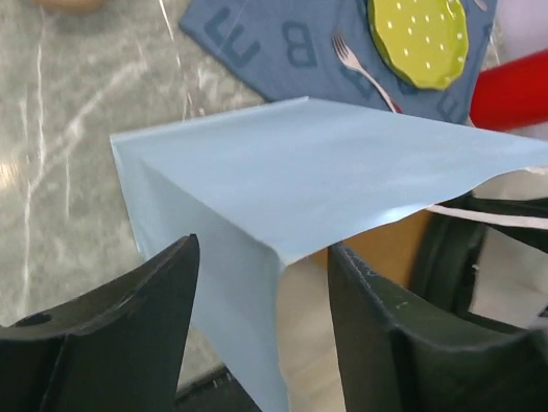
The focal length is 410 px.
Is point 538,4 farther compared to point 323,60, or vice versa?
point 538,4

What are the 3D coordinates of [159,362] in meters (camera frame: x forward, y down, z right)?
(0.105, 0.040, -0.029)

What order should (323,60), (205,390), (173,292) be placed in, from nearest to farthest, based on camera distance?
(173,292)
(205,390)
(323,60)

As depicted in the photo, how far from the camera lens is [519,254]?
0.242 metres

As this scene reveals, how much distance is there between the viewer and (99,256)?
369 mm

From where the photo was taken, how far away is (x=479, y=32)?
0.658 m

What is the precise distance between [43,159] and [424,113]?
1.589 ft

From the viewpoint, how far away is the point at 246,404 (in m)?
0.430

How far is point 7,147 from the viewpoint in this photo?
1.109 feet

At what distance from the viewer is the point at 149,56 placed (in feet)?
1.308

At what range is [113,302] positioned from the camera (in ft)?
0.283

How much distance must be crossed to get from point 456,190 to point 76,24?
358 millimetres

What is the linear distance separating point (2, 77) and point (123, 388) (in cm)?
35.3

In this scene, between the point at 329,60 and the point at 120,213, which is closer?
the point at 120,213

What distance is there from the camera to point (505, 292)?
0.799ft

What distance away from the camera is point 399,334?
0.067 metres

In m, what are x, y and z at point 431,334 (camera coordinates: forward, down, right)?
(0.067, 0.021, 0.026)

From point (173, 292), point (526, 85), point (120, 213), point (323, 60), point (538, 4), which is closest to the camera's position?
point (173, 292)

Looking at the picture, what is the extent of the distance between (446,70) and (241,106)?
34.2 centimetres

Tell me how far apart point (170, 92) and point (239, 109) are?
7.6 cm

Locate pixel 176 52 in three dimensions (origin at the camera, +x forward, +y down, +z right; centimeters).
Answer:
(41.2, -15.5, -9.9)

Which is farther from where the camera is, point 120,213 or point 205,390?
point 205,390

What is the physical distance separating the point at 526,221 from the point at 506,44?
2.252 feet
